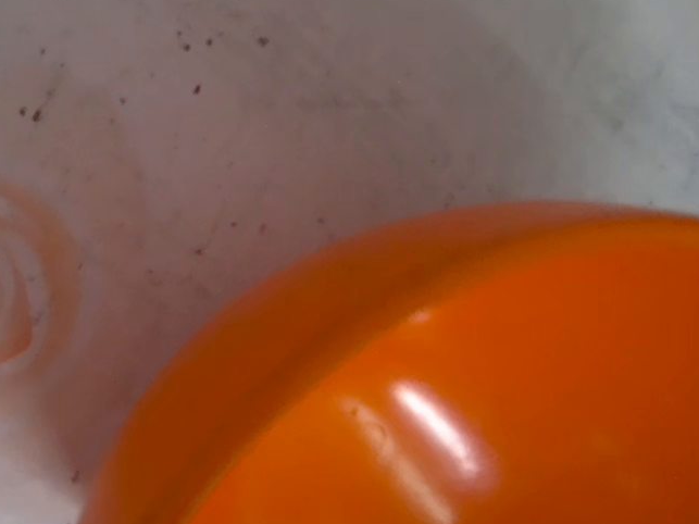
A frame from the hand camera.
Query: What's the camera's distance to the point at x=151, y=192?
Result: Approximately 11.8 cm.
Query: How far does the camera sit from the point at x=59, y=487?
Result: Approximately 12.5 cm.
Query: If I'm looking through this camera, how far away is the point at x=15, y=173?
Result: Approximately 10.4 cm.
